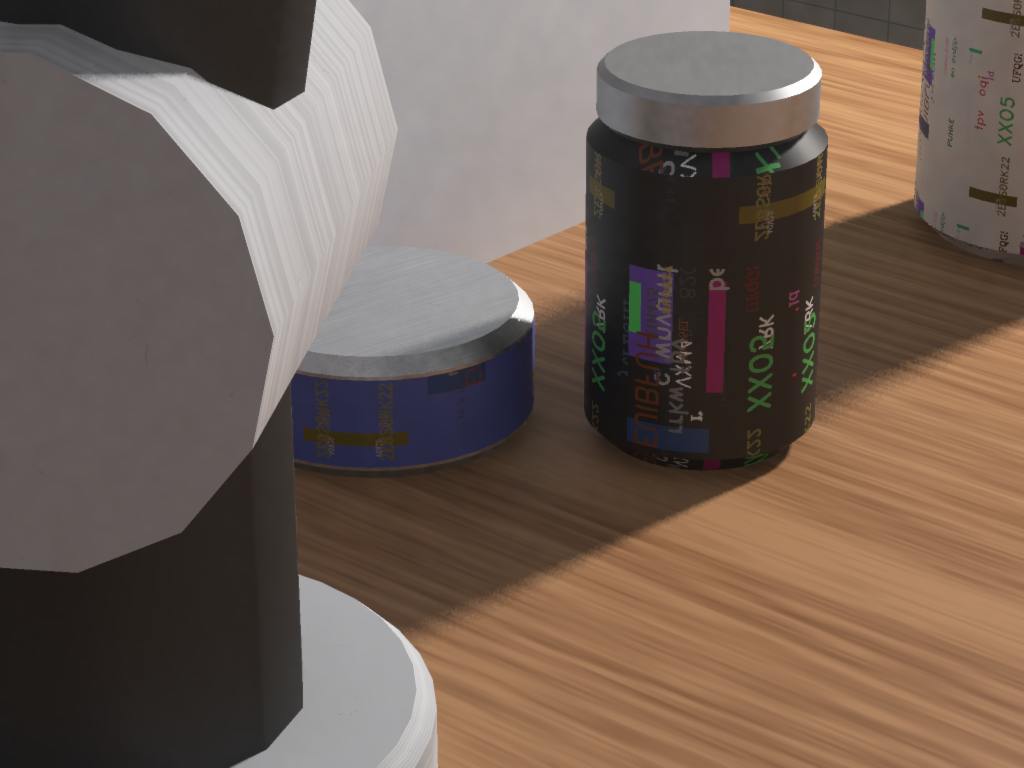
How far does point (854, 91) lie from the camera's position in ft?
3.269

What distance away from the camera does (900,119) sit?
968 millimetres

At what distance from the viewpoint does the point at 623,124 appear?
679 mm

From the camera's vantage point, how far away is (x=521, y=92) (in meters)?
0.834

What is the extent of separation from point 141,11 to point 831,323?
1.281 ft

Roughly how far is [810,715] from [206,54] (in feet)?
0.751

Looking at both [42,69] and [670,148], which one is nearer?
[42,69]

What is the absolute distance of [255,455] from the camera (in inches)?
19.61

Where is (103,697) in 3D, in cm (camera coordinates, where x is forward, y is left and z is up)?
(50.0, 7.6, -5.8)

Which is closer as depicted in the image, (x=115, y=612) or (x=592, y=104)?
(x=115, y=612)

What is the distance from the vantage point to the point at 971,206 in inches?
32.96

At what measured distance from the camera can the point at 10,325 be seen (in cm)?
45.2

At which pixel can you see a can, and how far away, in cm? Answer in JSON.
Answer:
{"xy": [414, 367], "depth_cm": 69.4}

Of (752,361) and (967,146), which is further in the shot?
(967,146)

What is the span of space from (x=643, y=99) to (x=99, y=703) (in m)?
0.241

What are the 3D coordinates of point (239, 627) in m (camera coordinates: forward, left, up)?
(0.508, 0.052, -0.046)

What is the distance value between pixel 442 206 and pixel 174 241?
382mm

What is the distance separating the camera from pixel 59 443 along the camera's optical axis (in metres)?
0.460
